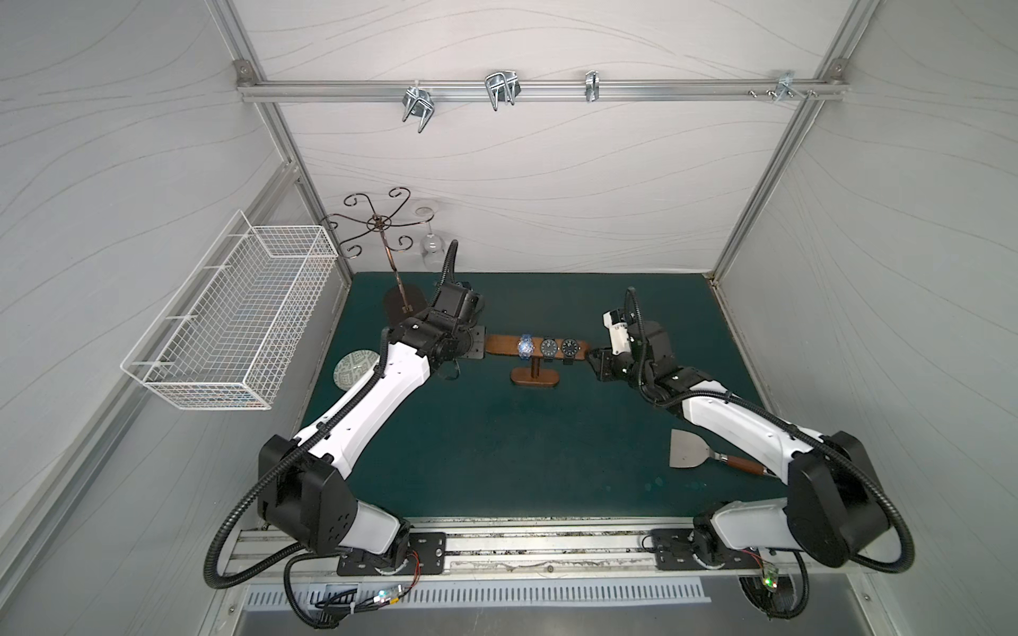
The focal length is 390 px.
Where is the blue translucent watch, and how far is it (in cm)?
(525, 347), 87.0 cm
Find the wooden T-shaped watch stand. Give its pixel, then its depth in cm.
(495, 344), 89.2 cm
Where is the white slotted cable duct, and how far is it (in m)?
(304, 597), 0.712 m
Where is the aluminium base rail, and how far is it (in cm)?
(488, 551), 76.4 cm
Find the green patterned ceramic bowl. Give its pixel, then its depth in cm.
(351, 366), 99.2 cm
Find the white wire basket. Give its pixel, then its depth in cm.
(233, 330), 70.2 cm
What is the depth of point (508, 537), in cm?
77.7
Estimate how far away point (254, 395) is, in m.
0.572
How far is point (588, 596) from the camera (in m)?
0.711
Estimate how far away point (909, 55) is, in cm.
68.0
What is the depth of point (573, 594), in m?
0.712
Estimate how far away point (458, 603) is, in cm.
70.3
